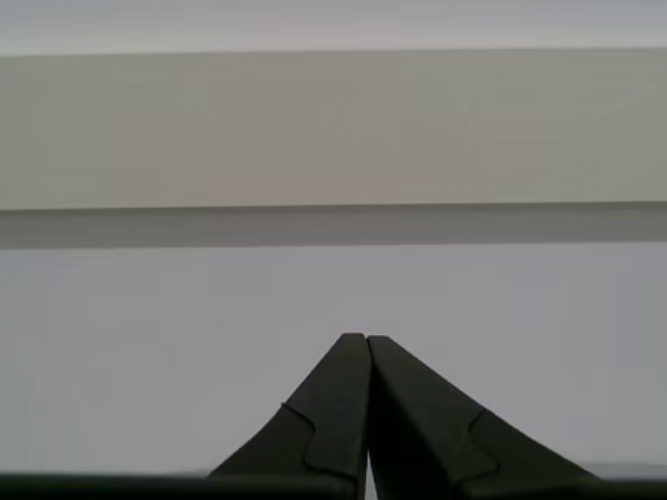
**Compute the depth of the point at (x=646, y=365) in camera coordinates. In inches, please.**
21 inches.

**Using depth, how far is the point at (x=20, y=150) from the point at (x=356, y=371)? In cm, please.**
46 centimetres.

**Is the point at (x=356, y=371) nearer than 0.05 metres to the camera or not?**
No.

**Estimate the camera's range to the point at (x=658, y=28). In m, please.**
0.44 metres.

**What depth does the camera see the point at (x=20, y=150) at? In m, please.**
0.45 metres.

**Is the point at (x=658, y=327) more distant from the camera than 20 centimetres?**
Yes.

